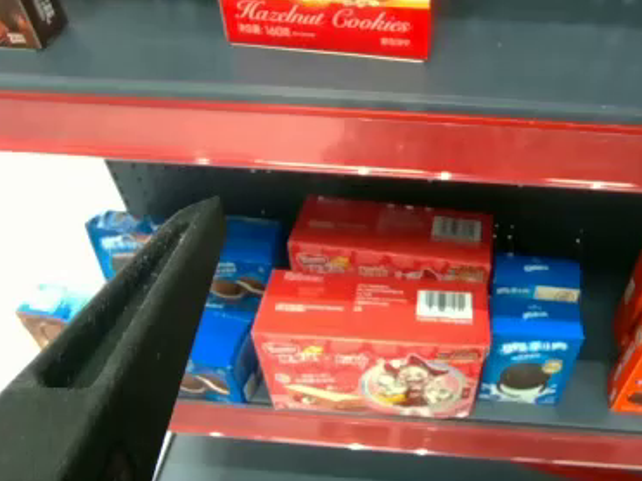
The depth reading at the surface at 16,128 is 0.42 m.
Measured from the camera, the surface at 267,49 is 0.42 m away.
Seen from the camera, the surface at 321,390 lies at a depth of 0.62 m.
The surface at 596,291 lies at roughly 0.72 m from the camera.
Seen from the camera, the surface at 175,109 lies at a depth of 0.39 m.
